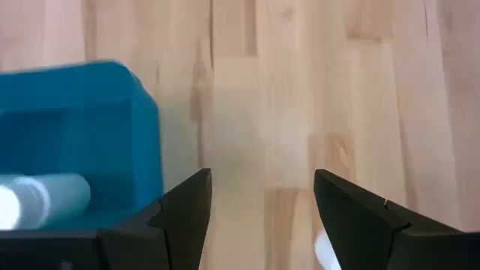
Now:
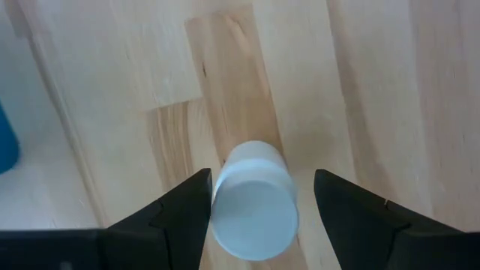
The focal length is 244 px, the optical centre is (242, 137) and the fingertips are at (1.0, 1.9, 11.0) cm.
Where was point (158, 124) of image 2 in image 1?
[272, 204]
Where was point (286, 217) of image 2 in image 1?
out of view
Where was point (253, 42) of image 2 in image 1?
[351, 159]
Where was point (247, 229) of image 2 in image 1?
out of view
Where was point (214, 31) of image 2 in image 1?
[326, 146]
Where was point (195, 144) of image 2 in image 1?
[296, 224]
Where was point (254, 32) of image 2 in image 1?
[352, 153]
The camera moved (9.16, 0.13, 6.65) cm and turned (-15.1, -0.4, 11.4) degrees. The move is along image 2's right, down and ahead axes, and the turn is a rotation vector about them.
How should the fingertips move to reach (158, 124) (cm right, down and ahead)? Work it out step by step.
In image 1: (272, 204)
Lens distortion: small
Without the rotation = (272, 204) rotated by (15.1, 0.4, -11.4) degrees = (279, 131)
Disparity in x = 279 - 158 = 121 px
Pixels from centre = 279 - 242 = 37 px
Depth = (focal length * move right - pixels from centre * move ahead) / disparity = (244 * 9.16 - 37 * 6.65) / 121 = (2235.04 - 246.05) / 121 = 1988.99 / 121 = 16.4 cm
Right of the camera = (x - centre x) * depth / focal length = (158 - 242) * 16.4 / 244 = -5.6 cm
Down from the camera = (y - centre y) * depth / focal length = (124 - 137) * 16.4 / 244 = -0.9 cm
Offset = (right, down, depth) - fingertips = (-5.6, -0.9, 16.4) - (1.0, 1.9, 11.0) = (-6.6, -2.8, 5.4) cm
Between the fingers? no
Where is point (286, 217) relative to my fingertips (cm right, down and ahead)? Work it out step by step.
In image 1: out of view, so can't triangulate
Depth ≈ 9.6 cm
Right of the camera = (x - centre x) * depth / focal length = (286 - 242) * 9.6 / 244 = 1.7 cm
Down from the camera = (y - centre y) * depth / focal length = (217 - 137) * 9.6 / 244 = 3.1 cm
Offset = (right, down, depth) - fingertips = (1.7, 3.1, 9.6) - (1.0, 1.9, 11.0) = (0.7, 1.2, -1.4) cm
Between the fingers? yes
